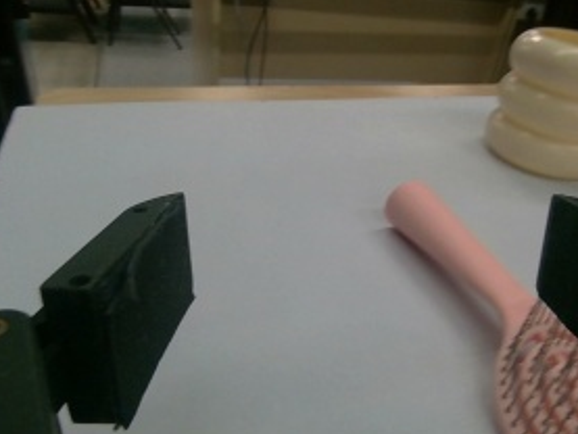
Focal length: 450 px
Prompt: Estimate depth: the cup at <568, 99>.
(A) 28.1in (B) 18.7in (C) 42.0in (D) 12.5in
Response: D

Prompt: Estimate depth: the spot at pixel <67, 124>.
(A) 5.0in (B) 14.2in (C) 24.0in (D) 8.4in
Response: B

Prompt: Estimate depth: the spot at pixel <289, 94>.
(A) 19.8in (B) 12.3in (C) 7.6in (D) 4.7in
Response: A

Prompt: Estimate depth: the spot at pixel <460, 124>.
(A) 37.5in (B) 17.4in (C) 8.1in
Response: B

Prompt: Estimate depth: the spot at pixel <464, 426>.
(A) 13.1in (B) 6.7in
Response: B

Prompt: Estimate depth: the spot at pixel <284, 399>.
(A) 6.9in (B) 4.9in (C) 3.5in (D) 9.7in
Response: A

